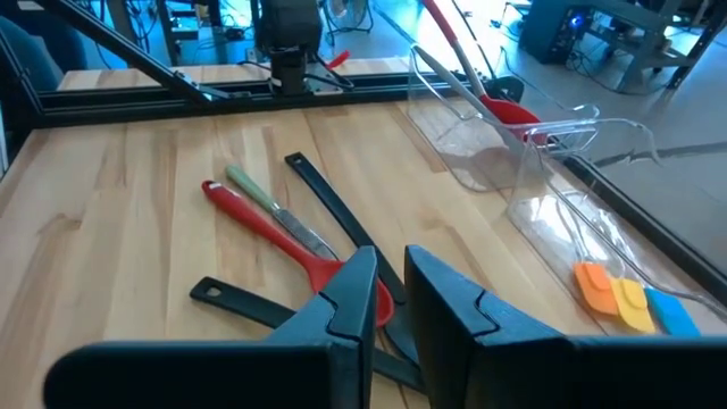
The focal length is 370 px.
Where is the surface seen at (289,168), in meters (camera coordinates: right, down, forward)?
(-0.096, -0.045, 0.487)

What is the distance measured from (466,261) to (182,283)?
285mm

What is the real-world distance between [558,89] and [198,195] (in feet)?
10.107

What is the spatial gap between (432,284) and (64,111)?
0.622 meters

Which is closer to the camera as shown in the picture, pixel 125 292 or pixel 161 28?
pixel 125 292

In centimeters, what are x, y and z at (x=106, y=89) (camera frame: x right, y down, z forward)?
(-38.9, -17.3, 55.6)

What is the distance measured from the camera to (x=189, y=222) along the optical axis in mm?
401

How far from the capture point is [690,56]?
2.915 m

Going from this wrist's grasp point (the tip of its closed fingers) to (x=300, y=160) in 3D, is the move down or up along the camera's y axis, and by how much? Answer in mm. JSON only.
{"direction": "up", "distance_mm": 75}

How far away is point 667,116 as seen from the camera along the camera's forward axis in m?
2.641

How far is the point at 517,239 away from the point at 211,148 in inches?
16.13

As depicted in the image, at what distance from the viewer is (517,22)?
3630mm

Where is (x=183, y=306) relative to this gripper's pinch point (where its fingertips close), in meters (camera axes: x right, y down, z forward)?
(-0.170, 0.073, 0.218)

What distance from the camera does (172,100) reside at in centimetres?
55.4

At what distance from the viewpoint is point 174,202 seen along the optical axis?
0.422m

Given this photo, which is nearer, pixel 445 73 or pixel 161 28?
pixel 445 73

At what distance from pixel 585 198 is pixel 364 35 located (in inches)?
124.00

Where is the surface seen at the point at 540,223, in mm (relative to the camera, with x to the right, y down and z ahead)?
(218, 25, 451)

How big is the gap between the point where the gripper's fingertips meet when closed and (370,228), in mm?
310

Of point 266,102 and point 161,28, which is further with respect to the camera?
point 161,28

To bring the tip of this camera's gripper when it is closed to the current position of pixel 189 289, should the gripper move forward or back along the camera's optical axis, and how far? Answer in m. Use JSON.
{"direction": "forward", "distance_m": 0.231}

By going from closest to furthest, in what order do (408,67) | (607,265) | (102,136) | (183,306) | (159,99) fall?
(183,306) → (607,265) → (102,136) → (159,99) → (408,67)

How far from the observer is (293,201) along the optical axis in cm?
44.1

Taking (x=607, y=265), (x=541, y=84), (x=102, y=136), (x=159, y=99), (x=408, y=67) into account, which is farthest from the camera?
(x=541, y=84)

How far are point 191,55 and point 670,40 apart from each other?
3719 millimetres

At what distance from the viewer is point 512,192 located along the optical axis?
48.7 cm

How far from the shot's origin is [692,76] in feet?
10.289
